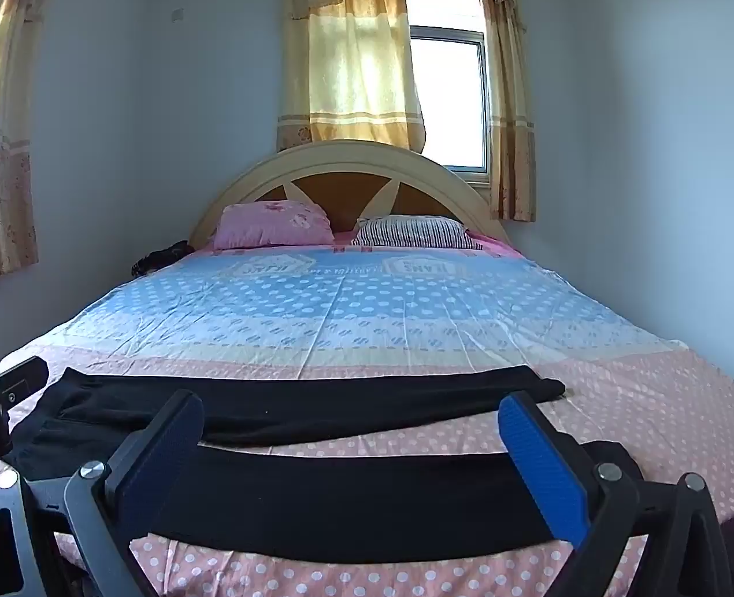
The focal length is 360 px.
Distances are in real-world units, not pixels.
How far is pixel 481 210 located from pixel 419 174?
1.354ft

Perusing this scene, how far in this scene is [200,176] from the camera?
1.947 meters

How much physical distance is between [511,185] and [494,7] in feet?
3.871

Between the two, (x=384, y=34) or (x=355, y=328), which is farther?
(x=384, y=34)

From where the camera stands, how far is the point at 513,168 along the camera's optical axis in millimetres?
1857

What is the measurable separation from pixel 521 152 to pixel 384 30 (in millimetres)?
1089

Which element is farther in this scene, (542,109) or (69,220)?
(542,109)

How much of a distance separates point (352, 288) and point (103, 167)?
1794 mm

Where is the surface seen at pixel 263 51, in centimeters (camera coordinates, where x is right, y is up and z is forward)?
(-61.2, 149.9, 171.3)

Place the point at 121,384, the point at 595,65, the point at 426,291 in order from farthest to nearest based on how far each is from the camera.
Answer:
the point at 595,65 → the point at 426,291 → the point at 121,384

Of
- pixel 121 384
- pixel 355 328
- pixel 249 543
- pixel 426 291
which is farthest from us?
pixel 426 291

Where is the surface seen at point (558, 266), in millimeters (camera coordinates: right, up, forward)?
(1236, 196, 2056)

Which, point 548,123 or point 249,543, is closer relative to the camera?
point 249,543

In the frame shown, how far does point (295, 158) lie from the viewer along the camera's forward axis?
188.8 cm

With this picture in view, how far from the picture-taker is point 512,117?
1762mm

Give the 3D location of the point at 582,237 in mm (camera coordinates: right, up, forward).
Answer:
(1418, 388, 1995)

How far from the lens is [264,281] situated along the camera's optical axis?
1.107m

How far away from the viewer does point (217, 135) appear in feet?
6.142

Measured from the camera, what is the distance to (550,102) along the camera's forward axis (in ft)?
5.721

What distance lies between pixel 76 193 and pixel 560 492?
2.177m

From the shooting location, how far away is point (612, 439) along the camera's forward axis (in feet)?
1.174

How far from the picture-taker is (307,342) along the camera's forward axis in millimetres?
703

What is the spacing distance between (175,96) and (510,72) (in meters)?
2.087
